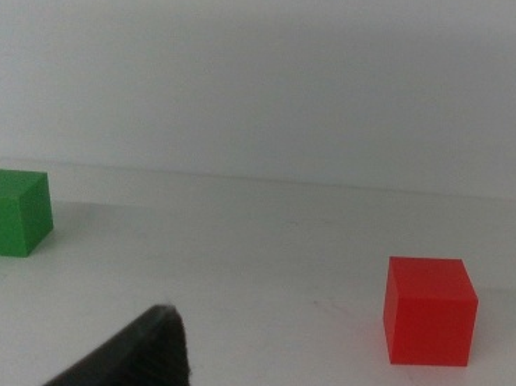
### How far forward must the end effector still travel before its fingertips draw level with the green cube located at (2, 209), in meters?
0.329 meters

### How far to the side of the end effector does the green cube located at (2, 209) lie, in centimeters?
Left: 26.2 centimeters

